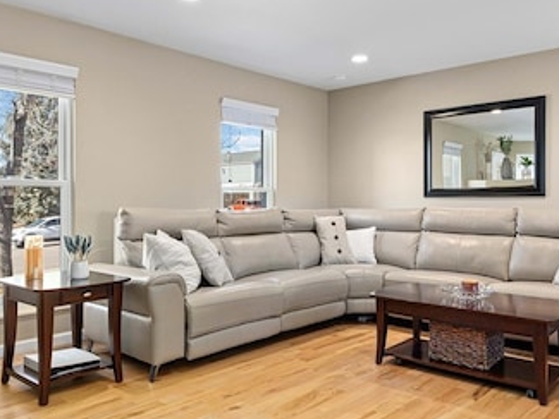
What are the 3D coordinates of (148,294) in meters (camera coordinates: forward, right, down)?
(3.13, -0.78, 0.51)

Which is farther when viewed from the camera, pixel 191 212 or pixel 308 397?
pixel 191 212

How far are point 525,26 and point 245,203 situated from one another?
2936 mm

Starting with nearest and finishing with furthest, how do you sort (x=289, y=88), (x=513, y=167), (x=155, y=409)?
(x=155, y=409) → (x=513, y=167) → (x=289, y=88)

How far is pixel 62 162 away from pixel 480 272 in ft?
11.4

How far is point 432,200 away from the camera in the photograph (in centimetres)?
533

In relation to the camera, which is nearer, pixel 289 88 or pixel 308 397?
pixel 308 397

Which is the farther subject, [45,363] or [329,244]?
[329,244]

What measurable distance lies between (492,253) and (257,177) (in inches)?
94.7

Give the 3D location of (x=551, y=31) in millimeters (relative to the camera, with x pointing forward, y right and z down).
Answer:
(4033, 2102, -1379)

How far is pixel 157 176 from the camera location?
443 centimetres

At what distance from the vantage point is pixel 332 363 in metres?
3.49

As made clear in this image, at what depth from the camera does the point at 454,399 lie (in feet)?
9.40

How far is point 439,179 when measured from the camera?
526 cm

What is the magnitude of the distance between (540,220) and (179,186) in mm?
3061

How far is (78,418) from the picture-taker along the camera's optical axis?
260cm

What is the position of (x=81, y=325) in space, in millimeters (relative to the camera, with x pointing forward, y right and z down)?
(3613, -1366, 800)

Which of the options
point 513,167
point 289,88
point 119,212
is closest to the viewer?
point 119,212

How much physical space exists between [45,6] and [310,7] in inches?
70.5

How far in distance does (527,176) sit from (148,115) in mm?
3396

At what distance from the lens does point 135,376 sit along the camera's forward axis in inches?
126

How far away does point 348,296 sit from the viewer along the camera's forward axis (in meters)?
4.58

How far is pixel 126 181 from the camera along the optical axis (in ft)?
13.8
